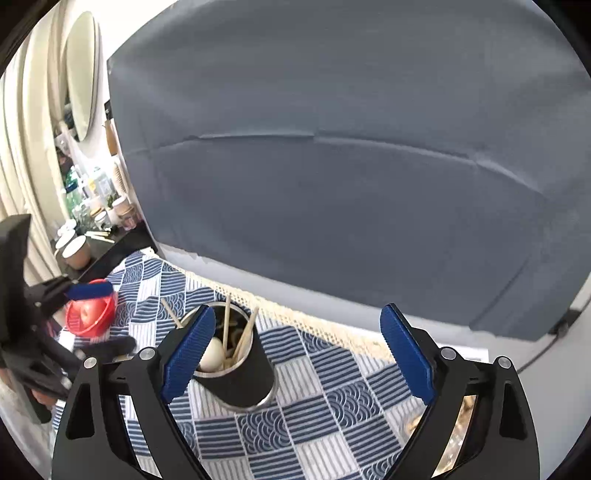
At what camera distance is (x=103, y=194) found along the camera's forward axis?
579 millimetres

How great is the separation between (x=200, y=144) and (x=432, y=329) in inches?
22.19

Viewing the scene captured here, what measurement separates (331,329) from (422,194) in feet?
0.932

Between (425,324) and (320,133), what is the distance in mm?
397

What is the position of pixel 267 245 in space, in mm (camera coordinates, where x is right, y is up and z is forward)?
(-51, 0, 436)

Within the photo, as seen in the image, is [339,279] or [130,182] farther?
[130,182]

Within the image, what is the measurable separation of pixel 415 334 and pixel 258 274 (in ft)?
1.473

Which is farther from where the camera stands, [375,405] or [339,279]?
[339,279]

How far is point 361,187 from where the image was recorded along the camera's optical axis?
0.287 meters

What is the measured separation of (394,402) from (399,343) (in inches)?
11.65

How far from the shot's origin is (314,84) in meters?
0.227

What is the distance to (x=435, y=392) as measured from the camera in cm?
5.4

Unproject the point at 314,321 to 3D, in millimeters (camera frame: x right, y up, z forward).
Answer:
(37, -145, 419)

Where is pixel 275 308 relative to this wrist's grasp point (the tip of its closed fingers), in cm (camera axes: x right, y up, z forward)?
(-4.0, -9.1, 31.7)

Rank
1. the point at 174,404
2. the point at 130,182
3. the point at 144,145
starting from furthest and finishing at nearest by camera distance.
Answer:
the point at 130,182 > the point at 144,145 > the point at 174,404

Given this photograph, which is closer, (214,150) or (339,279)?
(214,150)

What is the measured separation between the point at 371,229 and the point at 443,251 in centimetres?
11.7

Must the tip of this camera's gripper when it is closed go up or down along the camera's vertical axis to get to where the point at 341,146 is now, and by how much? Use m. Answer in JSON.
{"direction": "up", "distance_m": 0.162}

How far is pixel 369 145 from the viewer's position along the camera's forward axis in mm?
248

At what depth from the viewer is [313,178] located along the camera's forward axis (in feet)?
1.013

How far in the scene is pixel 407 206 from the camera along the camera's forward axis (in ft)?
0.897

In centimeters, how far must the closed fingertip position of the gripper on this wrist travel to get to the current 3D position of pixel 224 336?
15.4

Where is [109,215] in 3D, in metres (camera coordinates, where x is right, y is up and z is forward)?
(-0.636, 0.105, 0.583)

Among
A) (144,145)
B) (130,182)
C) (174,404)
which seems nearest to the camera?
(174,404)

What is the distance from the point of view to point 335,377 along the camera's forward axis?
32.6 cm

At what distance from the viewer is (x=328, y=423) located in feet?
0.863

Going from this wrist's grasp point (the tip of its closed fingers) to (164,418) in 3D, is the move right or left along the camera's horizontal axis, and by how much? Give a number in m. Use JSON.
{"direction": "left", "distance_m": 0.038}
